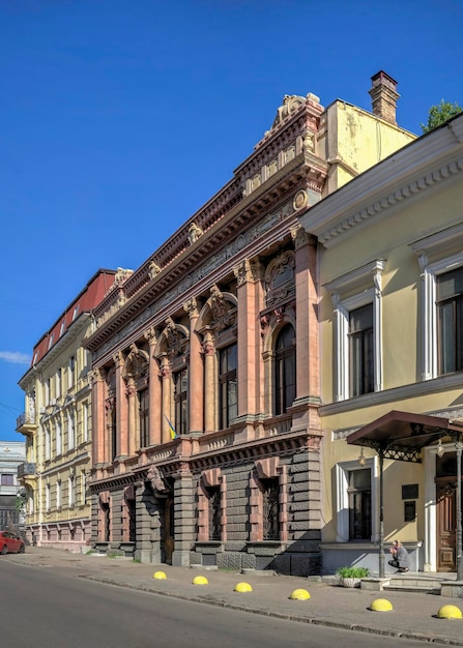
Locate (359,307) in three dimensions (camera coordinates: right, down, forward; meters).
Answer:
(3.66, -0.46, 22.55)

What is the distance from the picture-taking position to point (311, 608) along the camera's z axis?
15.3 metres

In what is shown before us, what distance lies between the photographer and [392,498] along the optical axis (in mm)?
20078

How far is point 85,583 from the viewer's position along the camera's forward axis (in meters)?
23.2

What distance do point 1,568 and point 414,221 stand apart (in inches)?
785

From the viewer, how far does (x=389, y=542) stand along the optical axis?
19891 mm

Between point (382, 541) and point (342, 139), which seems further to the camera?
point (342, 139)

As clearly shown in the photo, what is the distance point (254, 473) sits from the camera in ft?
83.9

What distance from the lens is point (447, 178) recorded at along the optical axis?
1959 cm

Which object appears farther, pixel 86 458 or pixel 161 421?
pixel 86 458

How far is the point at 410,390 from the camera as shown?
19859 millimetres

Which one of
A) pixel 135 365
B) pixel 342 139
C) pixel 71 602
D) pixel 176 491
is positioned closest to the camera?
pixel 71 602

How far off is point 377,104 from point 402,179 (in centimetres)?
845

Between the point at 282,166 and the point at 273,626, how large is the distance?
16.2 m

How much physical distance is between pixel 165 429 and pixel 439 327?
17555mm

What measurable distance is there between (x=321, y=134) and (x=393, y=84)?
220 inches

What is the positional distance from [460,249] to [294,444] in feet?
26.2

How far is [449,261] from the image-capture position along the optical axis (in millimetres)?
19234

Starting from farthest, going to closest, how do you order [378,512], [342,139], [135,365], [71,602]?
[135,365] → [342,139] → [378,512] → [71,602]

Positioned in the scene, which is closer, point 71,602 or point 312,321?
point 71,602

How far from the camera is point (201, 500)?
96.7 feet

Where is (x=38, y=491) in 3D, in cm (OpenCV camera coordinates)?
(-1408, 1223, 5781)

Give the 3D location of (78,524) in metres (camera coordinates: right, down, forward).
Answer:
(-9.13, 11.93, 47.09)
